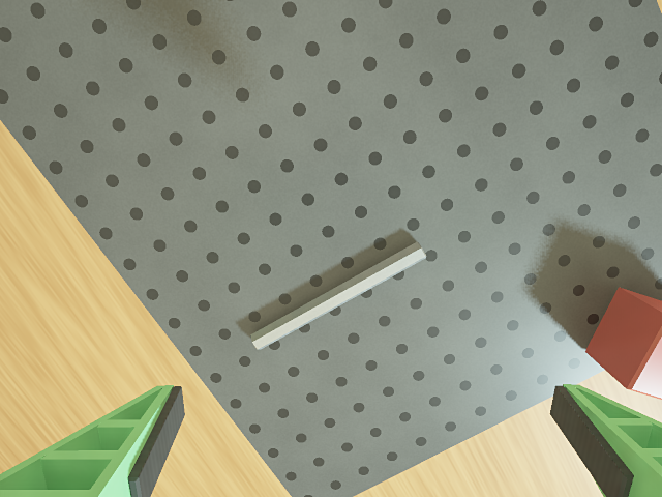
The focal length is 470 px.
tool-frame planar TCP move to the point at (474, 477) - right: 5 cm and down: 9 cm
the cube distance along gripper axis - 5 cm
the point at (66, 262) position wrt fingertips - left: 11 cm, up: 0 cm and forward: 8 cm
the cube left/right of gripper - right
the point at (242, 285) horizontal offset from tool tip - left: 4 cm
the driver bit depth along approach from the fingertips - 7 cm
